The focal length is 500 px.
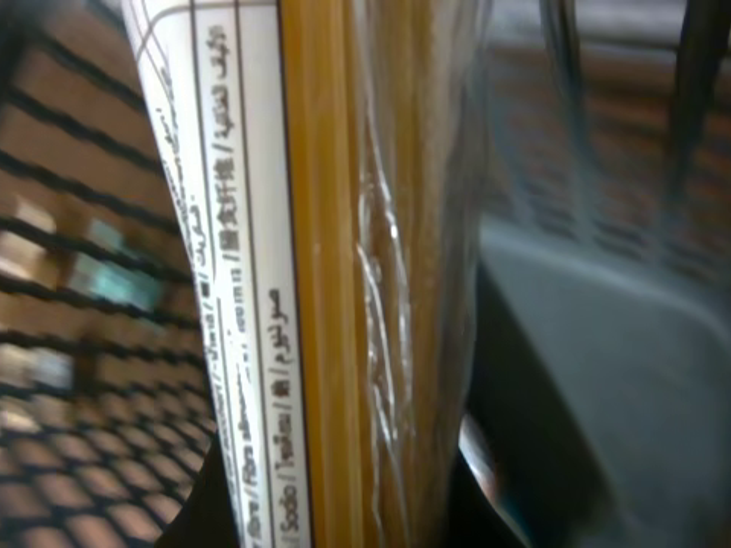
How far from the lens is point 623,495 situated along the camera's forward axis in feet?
0.902

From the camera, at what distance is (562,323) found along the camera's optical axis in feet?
1.000

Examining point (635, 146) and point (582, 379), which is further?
point (582, 379)

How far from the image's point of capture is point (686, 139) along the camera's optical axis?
18.9 centimetres

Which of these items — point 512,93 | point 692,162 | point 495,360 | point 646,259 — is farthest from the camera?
point 495,360

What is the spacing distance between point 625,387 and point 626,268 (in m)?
0.068

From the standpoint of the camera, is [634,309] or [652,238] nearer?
[652,238]

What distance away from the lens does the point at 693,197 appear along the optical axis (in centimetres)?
21.5

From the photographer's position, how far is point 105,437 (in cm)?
30.6

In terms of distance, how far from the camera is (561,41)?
180mm

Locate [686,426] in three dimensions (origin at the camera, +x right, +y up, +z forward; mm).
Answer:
(169, -81, 267)

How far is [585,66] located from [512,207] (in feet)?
0.433

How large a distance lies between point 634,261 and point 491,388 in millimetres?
113

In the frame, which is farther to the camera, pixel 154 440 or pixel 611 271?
pixel 154 440

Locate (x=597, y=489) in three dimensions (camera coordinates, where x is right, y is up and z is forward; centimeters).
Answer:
(13.0, -12.1, 28.1)

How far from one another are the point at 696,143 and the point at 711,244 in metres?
0.071

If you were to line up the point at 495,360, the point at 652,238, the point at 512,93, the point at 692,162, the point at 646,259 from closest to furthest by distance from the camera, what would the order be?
1. the point at 692,162
2. the point at 512,93
3. the point at 652,238
4. the point at 646,259
5. the point at 495,360

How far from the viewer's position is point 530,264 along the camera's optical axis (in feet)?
1.049

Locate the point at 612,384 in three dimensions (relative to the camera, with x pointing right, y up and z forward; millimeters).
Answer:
(141, -63, 287)

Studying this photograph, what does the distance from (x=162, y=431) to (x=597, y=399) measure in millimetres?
281

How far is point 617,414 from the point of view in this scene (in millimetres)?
283

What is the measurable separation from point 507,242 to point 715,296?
4.50 inches

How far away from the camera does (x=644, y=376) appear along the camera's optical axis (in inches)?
11.04
